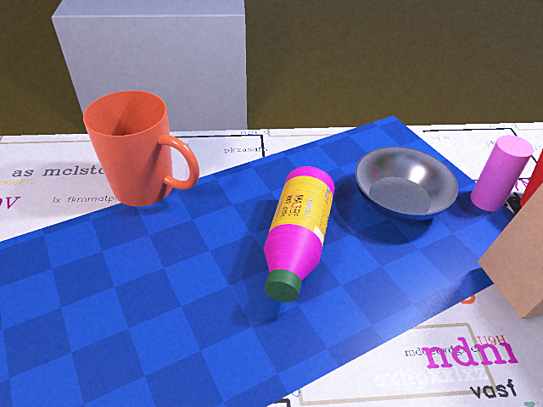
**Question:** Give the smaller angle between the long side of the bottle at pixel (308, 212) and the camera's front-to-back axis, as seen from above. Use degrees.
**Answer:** 12

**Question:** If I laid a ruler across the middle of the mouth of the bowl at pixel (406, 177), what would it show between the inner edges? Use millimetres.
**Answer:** 102

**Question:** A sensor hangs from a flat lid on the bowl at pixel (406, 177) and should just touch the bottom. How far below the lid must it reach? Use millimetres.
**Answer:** 29

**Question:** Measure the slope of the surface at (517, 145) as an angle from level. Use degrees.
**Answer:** 0

